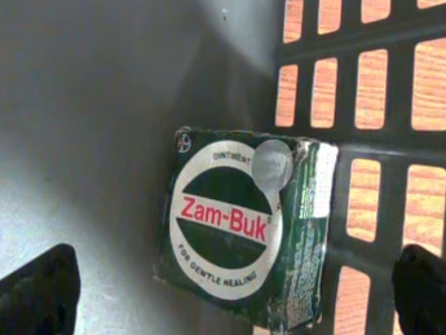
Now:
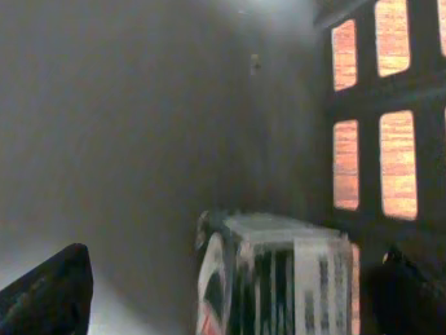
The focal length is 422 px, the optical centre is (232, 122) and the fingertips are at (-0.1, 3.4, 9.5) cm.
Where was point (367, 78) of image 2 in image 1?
[309, 35]
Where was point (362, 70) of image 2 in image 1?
[306, 29]
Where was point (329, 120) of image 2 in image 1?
[276, 65]
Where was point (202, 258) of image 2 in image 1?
[185, 161]
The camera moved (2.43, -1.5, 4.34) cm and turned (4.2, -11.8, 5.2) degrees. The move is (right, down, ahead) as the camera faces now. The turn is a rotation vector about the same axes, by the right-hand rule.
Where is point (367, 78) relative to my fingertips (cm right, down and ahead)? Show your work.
Same point in image 1: (309, 35)
Lens distortion: small
Without the rotation = (309, 35) rotated by (-4.2, 11.8, -5.2) degrees = (394, 52)
Parallax in x = 394 − 367 = 27 px
Pixels from centre = 394 − 232 = 162 px
Depth = (focal length × move right − pixels from centre × move ahead) ÷ parallax = (422 × 2.43 − 162 × 4.34) ÷ 27 = (1025.46 − 703.08) ÷ 27 = 322.38 ÷ 27 = 11.9 cm
Right of the camera = (x − centre x) × depth ÷ focal length = (367 − 232) × 11.9 ÷ 422 = 3.8 cm
Down from the camera = (y − centre y) × depth ÷ focal length = (78 − 122) × 11.9 ÷ 422 = -1.2 cm
From the fingertips = (right, down, depth) − fingertips = (3.8, -1.2, 11.9) − (-0.1, 3.4, 9.5) = (3.9, -4.6, 2.4) cm
Between the fingers? no
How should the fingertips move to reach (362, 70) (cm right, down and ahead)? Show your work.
Same point in image 1: (306, 29)
Lens distortion: small
Without the rotation = (306, 29) rotated by (-4.2, 11.8, -5.2) degrees = (390, 46)
Parallax in x = 390 − 362 = 28 px
Pixels from centre = 390 − 232 = 158 px
Depth = (focal length × move right − pixels from centre × move ahead) ÷ parallax = (422 × 2.43 − 158 × 4.34) ÷ 28 = (1025.46 − 685.72) ÷ 28 = 339.74 ÷ 28 = 12.1 cm
Right of the camera = (x − centre x) × depth ÷ focal length = (362 − 232) × 12.1 ÷ 422 = 3.7 cm
Down from the camera = (y − centre y) × depth ÷ focal length = (70 − 122) × 12.1 ÷ 422 = -1.5 cm
From the fingertips = (right, down, depth) − fingertips = (3.7, -1.5, 12.1) − (-0.1, 3.4, 9.5) = (3.8, -4.9, 2.6) cm
Between the fingers? no
